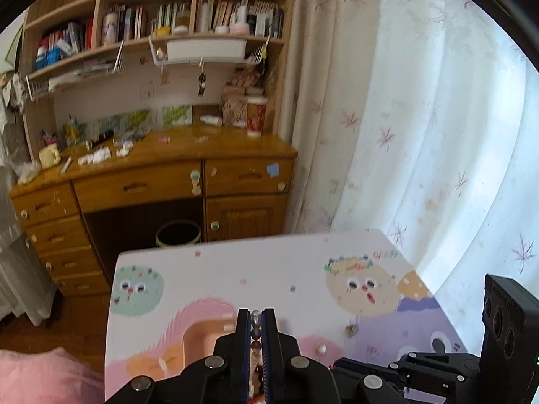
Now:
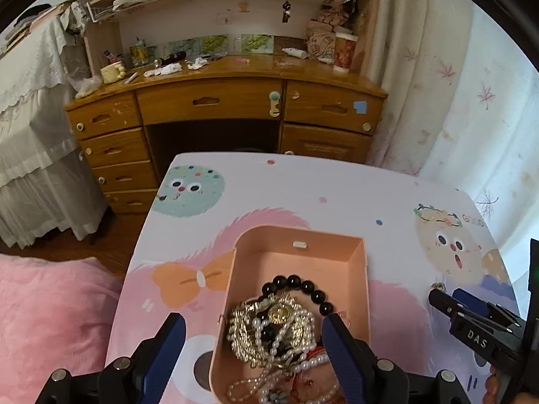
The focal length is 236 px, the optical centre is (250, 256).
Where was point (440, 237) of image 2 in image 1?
[350, 283]
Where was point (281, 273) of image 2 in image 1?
hidden
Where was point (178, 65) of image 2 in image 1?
[107, 151]
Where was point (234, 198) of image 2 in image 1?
[173, 294]
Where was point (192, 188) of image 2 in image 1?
[138, 289]
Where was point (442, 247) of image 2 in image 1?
[354, 291]
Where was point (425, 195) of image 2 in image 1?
[335, 248]
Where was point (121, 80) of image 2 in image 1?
[58, 166]
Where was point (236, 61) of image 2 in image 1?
[158, 142]
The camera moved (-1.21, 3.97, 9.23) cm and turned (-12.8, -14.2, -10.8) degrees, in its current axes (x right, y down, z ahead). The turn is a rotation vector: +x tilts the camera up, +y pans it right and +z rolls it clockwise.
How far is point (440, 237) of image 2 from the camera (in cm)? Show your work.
Match in image 1: (350, 283)
Lens distortion: too large to triangulate
Depth ≈ 29.2 cm
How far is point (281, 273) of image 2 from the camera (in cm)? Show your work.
Match in image 1: hidden, so can't triangulate
Depth ≈ 25.6 cm
